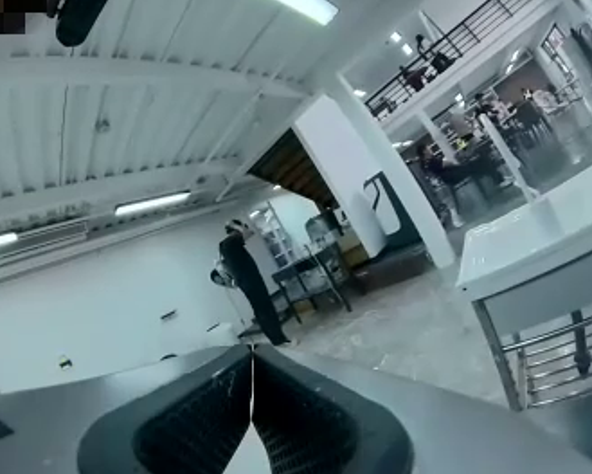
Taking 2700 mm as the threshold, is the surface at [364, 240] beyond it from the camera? Yes.
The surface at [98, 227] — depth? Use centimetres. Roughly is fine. 358 cm.
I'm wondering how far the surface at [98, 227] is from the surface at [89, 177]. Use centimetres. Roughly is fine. 141 cm.
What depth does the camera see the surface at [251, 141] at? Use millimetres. 3952 mm.
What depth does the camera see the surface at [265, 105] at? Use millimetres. 3343 mm.
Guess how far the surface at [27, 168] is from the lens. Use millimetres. 1770 mm.
